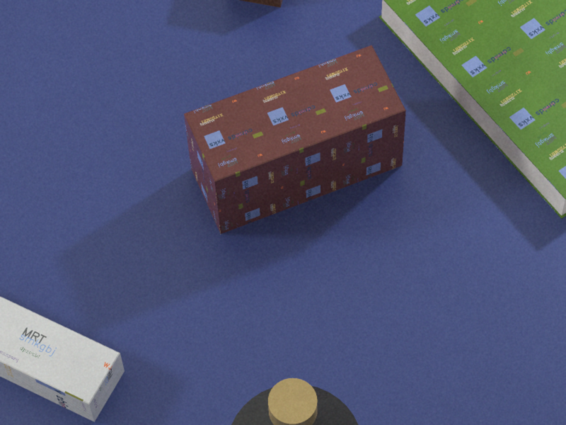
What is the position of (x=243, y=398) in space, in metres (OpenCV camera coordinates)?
(-0.031, 0.146, 1.488)

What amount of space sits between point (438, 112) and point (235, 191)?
20.9 centimetres

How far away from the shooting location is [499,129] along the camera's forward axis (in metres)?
1.566

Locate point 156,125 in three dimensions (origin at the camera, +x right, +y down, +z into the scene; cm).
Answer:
(-10.7, -7.4, 160.6)

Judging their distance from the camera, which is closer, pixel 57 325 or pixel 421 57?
pixel 57 325

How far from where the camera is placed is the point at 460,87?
1.587 m

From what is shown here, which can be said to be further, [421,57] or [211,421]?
[421,57]

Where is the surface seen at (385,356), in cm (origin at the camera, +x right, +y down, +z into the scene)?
(8.2, 11.4, 150.2)

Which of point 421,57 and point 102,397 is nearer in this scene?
point 102,397

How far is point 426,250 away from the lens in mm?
1545

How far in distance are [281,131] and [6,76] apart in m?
0.278

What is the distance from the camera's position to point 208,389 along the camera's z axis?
1.492 m

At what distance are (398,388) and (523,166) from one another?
0.220m

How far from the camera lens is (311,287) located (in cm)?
153.1

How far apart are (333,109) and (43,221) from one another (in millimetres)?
261

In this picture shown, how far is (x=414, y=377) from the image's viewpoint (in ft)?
4.898

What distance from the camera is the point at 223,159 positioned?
58.42 inches

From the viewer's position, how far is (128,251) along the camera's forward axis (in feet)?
5.086

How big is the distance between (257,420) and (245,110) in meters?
0.380

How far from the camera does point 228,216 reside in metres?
1.534

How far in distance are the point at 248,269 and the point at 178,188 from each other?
9.6 centimetres
